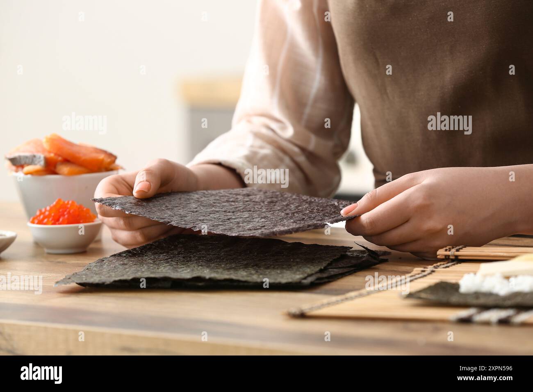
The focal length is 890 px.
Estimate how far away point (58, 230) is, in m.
0.827
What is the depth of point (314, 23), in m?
1.057
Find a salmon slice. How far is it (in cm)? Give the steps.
Pixel: (80, 153)
Edge pixels: (43, 141), (112, 164)
Apparent size = sqrt((112 - 43)^2 + (164 - 141)^2) = 73 px
Physical size ≈ 7.5 cm
Distance = focal length * physical size / apparent size = 890 * 7.5 / 73 = 91.4 cm
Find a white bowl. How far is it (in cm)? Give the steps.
Pixel: (56, 189)
Edge pixels: (18, 192), (117, 172)
Apparent size = sqrt((117 - 18)^2 + (192 - 172)^2) = 101 px
Physical size ≈ 10.5 cm
Distance = focal length * physical size / apparent size = 890 * 10.5 / 101 = 92.5 cm
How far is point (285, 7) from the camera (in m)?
1.065
